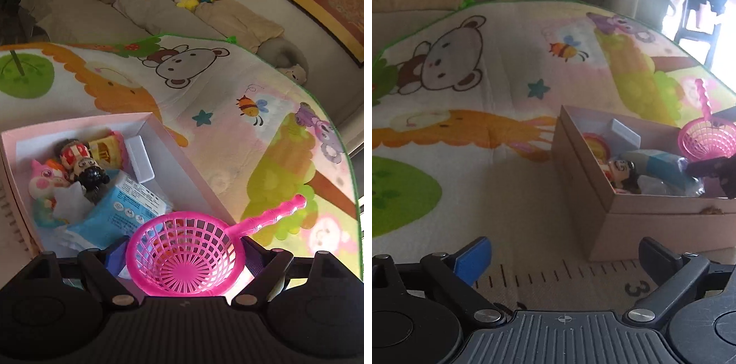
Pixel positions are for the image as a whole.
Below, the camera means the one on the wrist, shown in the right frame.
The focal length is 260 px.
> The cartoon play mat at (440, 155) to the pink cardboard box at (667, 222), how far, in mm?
Roughly 254 millimetres
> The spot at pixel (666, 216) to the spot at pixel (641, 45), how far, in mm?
Roughly 473 millimetres
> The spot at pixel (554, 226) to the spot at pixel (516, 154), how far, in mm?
Roughly 129 millimetres
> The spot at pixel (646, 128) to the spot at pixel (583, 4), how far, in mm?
Roughly 442 millimetres
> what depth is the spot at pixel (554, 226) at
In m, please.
Roughly 0.235 metres
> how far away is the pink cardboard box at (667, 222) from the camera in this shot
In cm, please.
Roughly 19.4 centimetres
